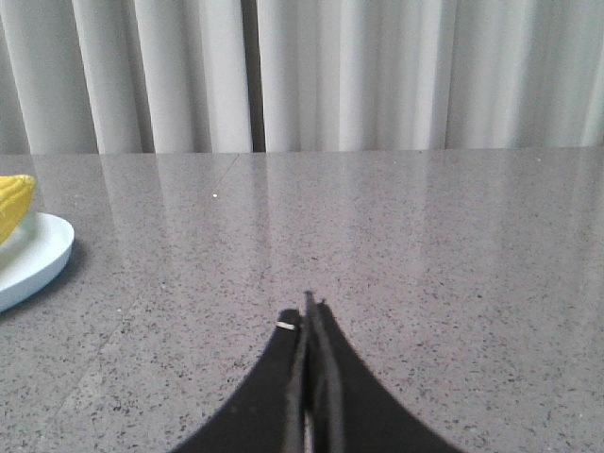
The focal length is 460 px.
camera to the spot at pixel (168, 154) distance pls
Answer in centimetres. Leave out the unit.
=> 71.7
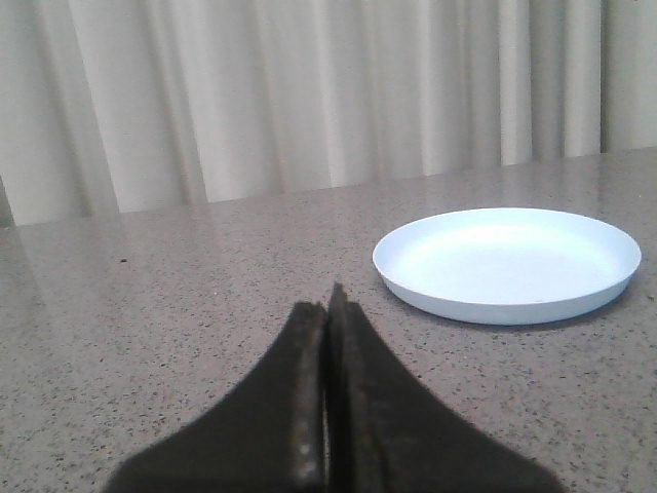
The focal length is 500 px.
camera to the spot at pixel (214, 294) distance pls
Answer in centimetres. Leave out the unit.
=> 41.4
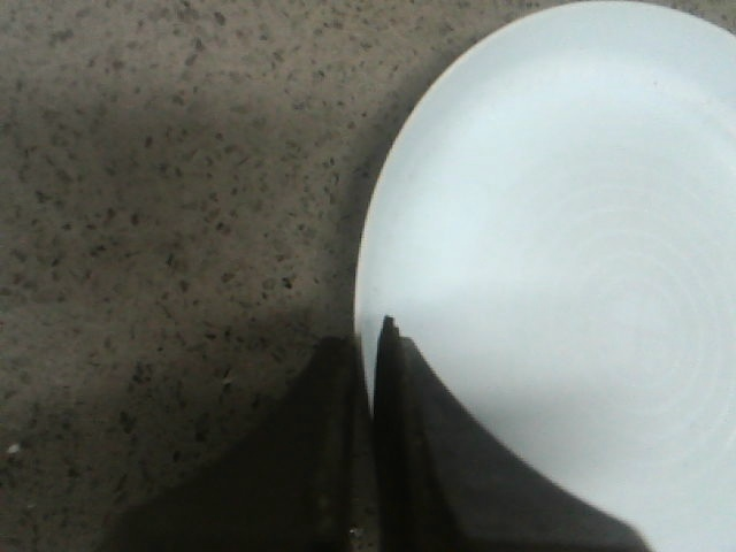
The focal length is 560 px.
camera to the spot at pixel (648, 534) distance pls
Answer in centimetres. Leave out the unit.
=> 15.8
